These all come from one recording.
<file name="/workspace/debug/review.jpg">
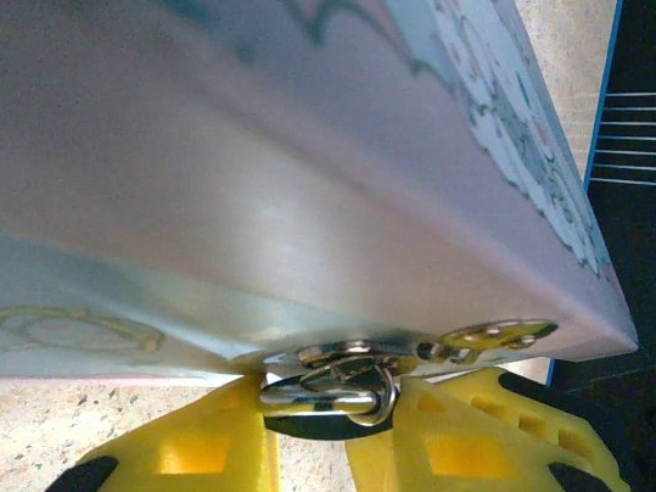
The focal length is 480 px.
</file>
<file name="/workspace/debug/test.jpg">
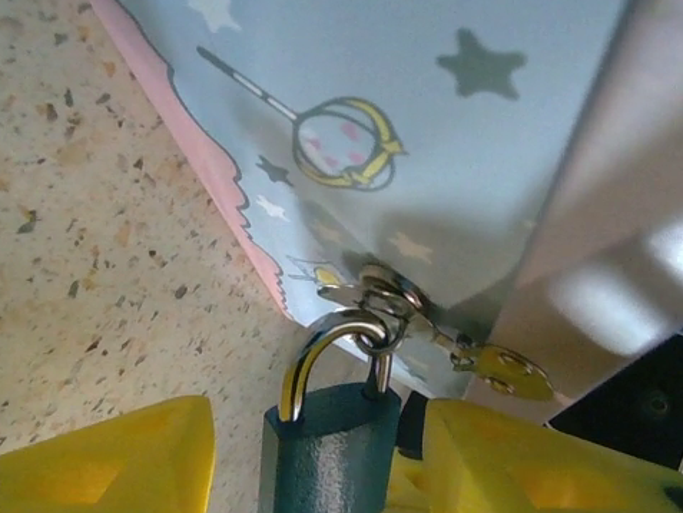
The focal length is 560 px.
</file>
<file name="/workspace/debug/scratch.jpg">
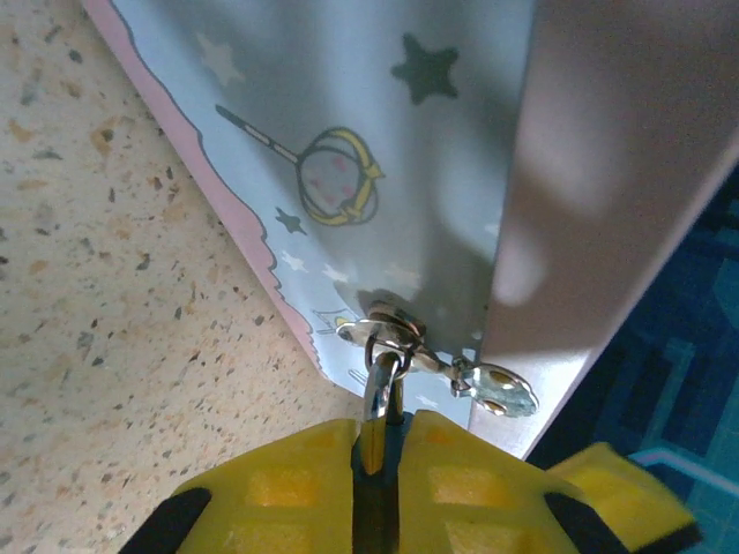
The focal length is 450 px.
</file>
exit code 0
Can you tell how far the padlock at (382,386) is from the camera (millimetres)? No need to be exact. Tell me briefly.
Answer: The padlock at (382,386) sits about 90 millimeters away.
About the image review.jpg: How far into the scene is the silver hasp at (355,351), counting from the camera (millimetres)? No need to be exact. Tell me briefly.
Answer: I'd estimate 78 millimeters.
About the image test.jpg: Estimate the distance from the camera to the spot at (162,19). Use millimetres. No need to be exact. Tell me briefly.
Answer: Around 64 millimeters.
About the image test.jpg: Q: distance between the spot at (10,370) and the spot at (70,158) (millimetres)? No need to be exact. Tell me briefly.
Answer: Around 35 millimeters, point to point.
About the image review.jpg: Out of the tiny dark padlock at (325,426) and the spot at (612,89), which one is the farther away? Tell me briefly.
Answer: The spot at (612,89) lies farther out.
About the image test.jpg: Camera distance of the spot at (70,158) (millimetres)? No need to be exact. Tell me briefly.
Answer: Approximately 76 millimeters.
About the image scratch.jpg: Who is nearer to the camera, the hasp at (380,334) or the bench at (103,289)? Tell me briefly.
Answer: The bench is nearer.
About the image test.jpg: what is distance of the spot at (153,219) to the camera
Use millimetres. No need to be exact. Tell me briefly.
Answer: I'd say 99 millimeters.
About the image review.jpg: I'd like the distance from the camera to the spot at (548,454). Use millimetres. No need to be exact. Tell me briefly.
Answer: About 65 millimeters from the camera.
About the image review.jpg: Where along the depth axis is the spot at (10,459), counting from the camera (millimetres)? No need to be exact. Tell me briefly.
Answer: Roughly 131 millimeters.
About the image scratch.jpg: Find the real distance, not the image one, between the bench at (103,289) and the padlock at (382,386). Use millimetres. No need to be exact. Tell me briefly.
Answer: Best guess: 56 millimeters.
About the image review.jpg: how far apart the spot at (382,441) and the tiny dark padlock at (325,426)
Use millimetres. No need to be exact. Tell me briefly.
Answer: Around 12 millimeters, point to point.
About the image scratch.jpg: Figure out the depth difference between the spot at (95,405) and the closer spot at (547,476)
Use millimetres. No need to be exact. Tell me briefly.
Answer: The spot at (95,405) is 24 millimeters farther back.
